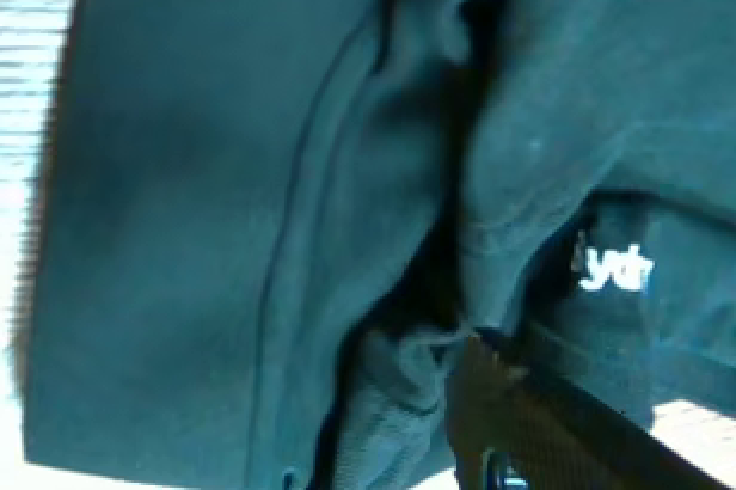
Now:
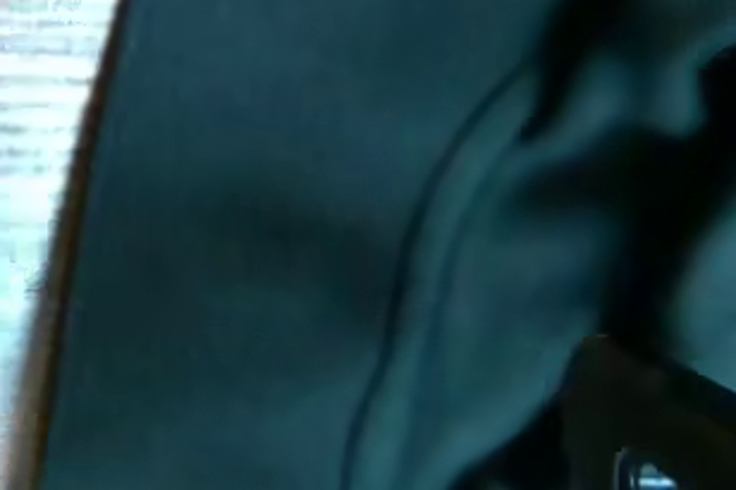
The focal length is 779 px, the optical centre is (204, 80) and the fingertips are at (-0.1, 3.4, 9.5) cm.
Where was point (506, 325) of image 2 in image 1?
[373, 210]
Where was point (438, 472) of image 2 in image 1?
[331, 320]
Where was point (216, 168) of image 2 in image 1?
[156, 94]
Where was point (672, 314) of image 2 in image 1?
[464, 190]
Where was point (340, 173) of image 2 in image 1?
[247, 98]
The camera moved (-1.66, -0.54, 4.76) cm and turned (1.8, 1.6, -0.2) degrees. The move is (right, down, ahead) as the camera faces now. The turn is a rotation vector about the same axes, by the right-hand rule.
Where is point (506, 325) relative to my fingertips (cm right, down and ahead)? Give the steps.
In image 1: (373, 210)
Lens distortion: small
Without the rotation = (373, 210) rotated by (-1.8, -1.6, 0.2) degrees = (351, 235)
Shift in x = 351 − 506 = -155 px
Pixels from centre = 351 − 204 = 147 px
Depth = (focal length × move right − pixels from centre × move ahead) ÷ shift = (779 × (-1.66) − 147 × 4.76) ÷ (-155) = (-1293.14 − 699.72) ÷ (-155) = -1992.86 ÷ (-155) = 12.9 cm
Right of the camera = (x − centre x) × depth ÷ focal length = (506 − 204) × 12.9 ÷ 779 = 5.0 cm
Down from the camera = (y − centre y) × depth ÷ focal length = (325 − 80) × 12.9 ÷ 779 = 4.1 cm
From the fingertips = (right, down, depth) − fingertips = (5.0, 4.1, 12.9) − (-0.1, 3.4, 9.5) = (5.1, 0.7, 3.4) cm
Between the fingers? no
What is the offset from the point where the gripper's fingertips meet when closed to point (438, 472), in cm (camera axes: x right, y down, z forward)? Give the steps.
In image 1: (331, 320)
Lens distortion: small
Without the rotation = (331, 320) rotated by (-1.8, -1.6, 0.2) degrees = (309, 346)
Shift in x = 309 − 438 = -129 px
Pixels from centre = 309 − 204 = 105 px
Depth = (focal length × move right − pixels from centre × move ahead) ÷ shift = (779 × (-1.66) − 105 × 4.76) ÷ (-129) = (-1293.14 − 499.8) ÷ (-129) = -1792.94 ÷ (-129) = 13.9 cm
Right of the camera = (x − centre x) × depth ÷ focal length = (438 − 204) × 13.9 ÷ 779 = 4.2 cm
Down from the camera = (y − centre y) × depth ÷ focal length = (472 − 80) × 13.9 ÷ 779 = 7.0 cm
From the fingertips = (right, down, depth) − fingertips = (4.2, 7.0, 13.9) − (-0.1, 3.4, 9.5) = (4.3, 3.6, 4.4) cm
Between the fingers? no
